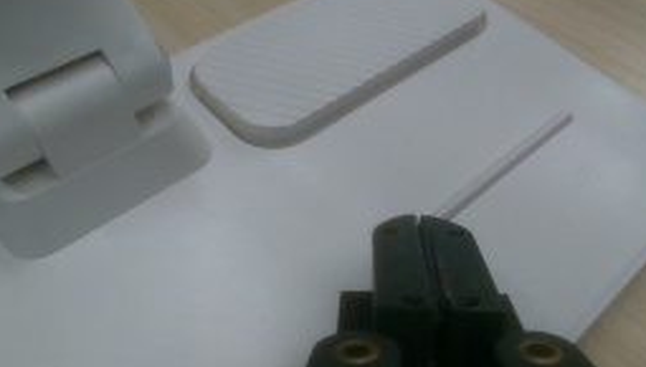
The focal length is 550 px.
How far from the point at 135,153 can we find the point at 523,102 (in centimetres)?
9.8

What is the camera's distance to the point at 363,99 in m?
0.144

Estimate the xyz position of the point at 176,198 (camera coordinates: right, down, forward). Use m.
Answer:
(-0.032, 0.004, 0.126)

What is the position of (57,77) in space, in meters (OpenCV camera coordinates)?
(-0.048, -0.019, 0.106)

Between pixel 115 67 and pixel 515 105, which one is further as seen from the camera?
pixel 515 105

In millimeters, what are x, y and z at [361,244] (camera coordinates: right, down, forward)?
(8, 13, 120)

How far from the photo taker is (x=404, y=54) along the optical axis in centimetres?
15.0

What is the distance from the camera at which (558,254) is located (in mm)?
119

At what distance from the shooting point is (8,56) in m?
0.100

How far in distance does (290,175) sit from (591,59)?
12.2 centimetres

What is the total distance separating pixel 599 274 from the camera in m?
0.116

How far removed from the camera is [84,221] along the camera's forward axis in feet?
0.390

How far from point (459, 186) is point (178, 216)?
65 millimetres

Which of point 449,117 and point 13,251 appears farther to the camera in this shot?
point 449,117

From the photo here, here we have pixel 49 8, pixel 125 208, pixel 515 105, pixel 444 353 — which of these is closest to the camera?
pixel 444 353

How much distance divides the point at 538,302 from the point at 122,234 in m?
0.090

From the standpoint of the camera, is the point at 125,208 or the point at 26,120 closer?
the point at 26,120

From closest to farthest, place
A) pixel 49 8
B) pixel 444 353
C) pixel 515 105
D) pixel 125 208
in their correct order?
1. pixel 444 353
2. pixel 49 8
3. pixel 125 208
4. pixel 515 105

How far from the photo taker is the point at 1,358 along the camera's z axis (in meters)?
0.103

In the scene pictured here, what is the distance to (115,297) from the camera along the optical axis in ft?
0.366

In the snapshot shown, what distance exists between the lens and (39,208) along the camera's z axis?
11.2cm

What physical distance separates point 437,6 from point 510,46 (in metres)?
0.025
